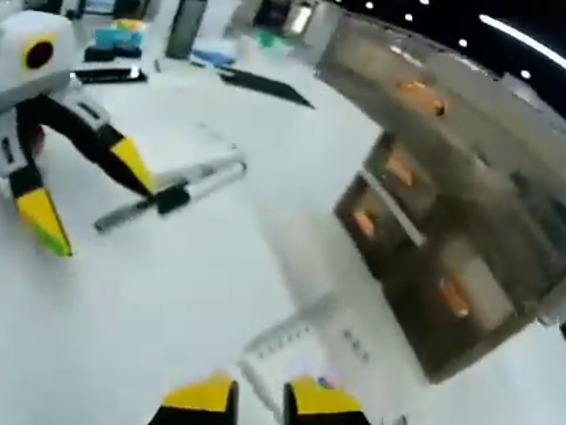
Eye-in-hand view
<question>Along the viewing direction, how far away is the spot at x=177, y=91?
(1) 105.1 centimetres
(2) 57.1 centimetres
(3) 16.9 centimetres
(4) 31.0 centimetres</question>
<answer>(2) 57.1 centimetres</answer>
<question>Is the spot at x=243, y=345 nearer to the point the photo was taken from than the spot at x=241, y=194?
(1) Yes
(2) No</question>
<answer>(1) Yes</answer>
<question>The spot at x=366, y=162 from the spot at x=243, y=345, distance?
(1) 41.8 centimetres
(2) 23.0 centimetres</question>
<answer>(2) 23.0 centimetres</answer>
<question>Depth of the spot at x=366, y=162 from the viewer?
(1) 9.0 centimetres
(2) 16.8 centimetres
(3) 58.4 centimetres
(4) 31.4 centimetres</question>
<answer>(4) 31.4 centimetres</answer>
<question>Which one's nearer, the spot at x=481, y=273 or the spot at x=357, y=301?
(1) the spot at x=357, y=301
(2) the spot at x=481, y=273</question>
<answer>(2) the spot at x=481, y=273</answer>
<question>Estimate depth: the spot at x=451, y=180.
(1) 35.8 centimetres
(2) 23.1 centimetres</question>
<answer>(2) 23.1 centimetres</answer>
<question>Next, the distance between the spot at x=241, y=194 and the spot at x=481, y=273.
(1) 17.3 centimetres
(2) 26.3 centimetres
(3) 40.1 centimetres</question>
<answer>(2) 26.3 centimetres</answer>
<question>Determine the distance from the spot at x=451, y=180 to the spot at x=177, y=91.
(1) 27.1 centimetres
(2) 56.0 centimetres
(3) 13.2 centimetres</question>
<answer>(2) 56.0 centimetres</answer>
